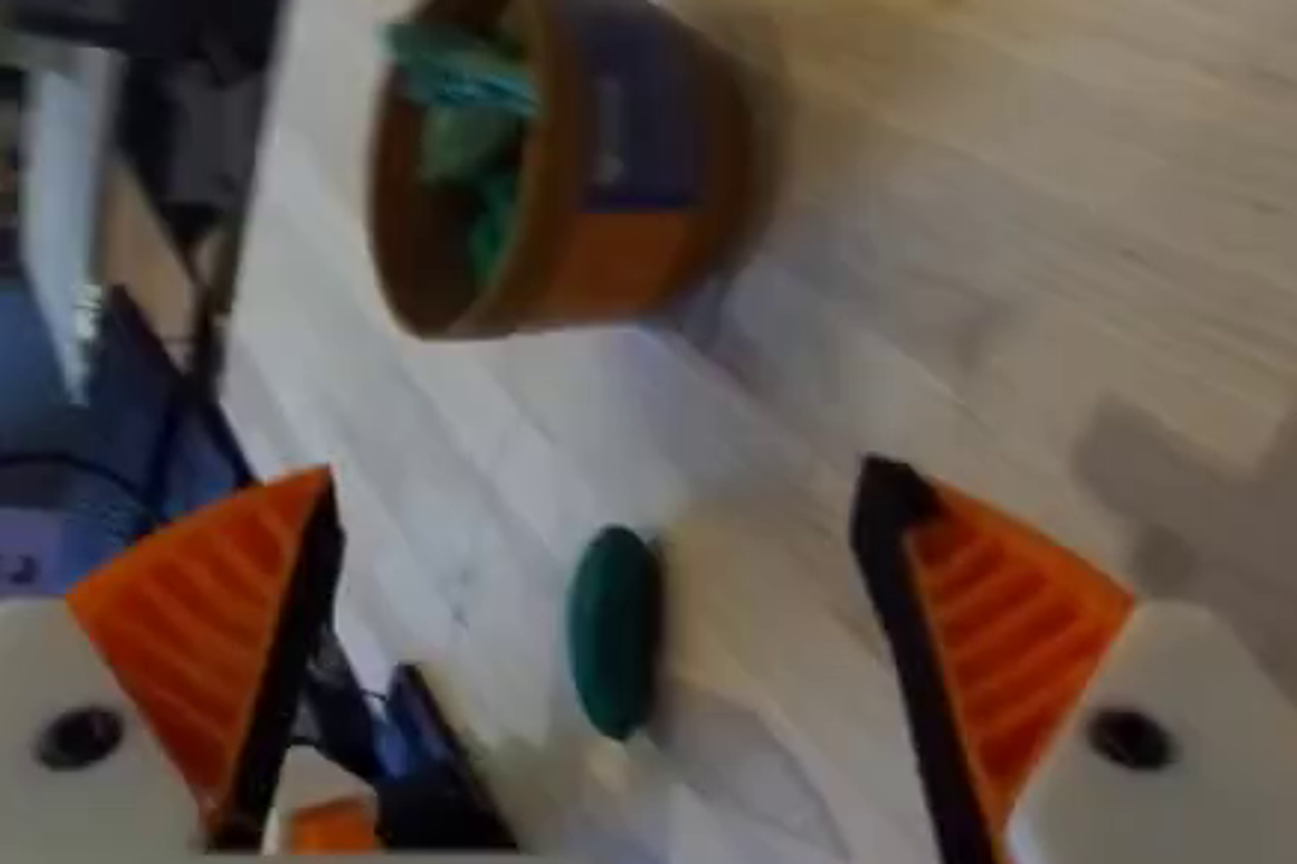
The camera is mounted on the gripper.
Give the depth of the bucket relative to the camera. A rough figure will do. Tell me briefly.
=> About 36 cm from the camera.
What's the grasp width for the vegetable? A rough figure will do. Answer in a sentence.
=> That'd be about 4 cm.
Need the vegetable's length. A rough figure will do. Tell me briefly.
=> 9 cm, roughly.
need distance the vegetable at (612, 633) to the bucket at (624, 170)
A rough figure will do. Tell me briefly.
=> Somewhere around 19 cm.
